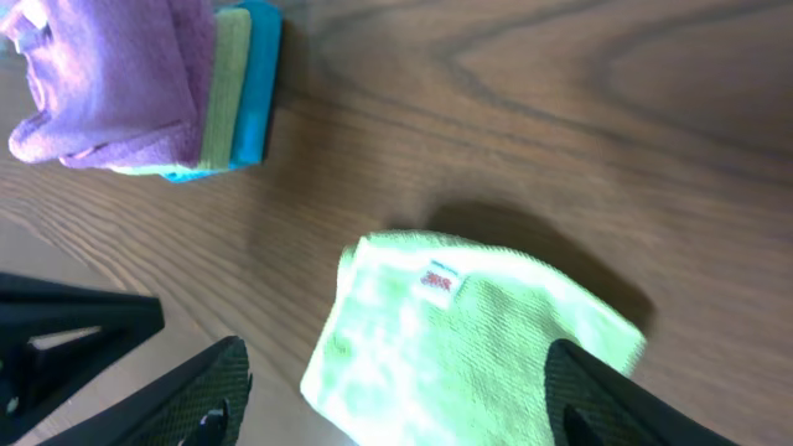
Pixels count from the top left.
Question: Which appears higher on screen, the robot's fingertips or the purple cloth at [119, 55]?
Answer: the purple cloth at [119, 55]

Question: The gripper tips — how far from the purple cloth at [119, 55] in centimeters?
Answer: 25.3 centimeters

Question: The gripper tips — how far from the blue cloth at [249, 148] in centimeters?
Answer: 25.7 centimeters

